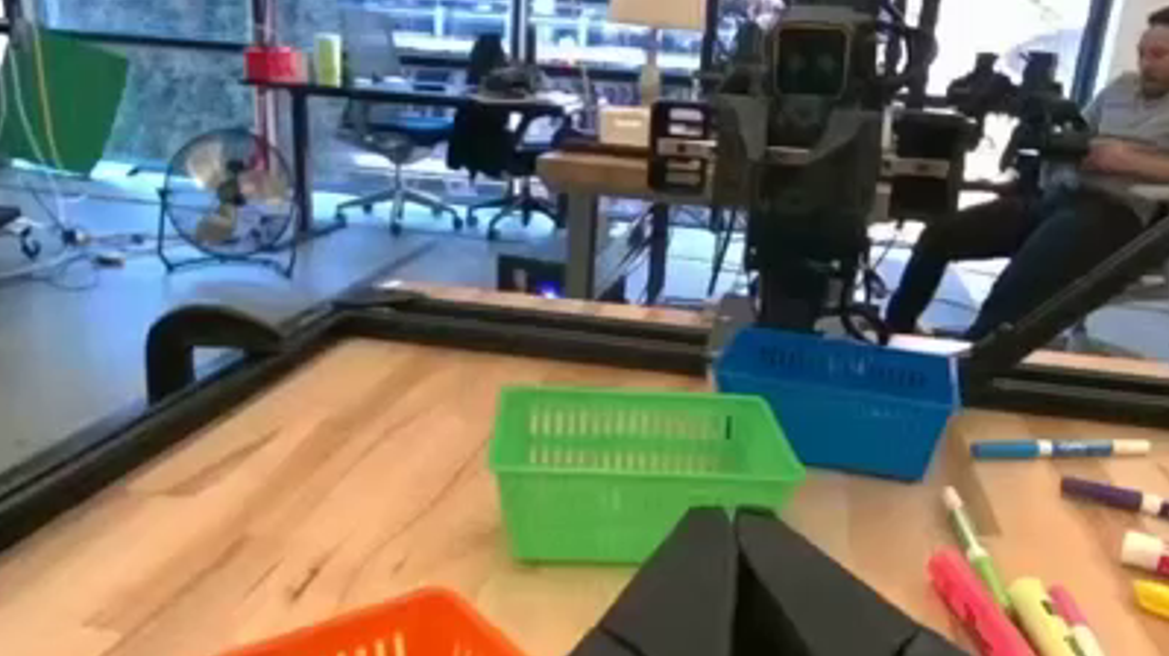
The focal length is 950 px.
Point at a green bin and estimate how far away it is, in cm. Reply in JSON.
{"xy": [684, 449], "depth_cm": 55.3}
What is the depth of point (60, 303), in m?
3.576
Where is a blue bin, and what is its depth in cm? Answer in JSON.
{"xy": [865, 399], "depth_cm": 57.6}
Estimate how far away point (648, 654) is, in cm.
7.0
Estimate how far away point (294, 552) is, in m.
0.467
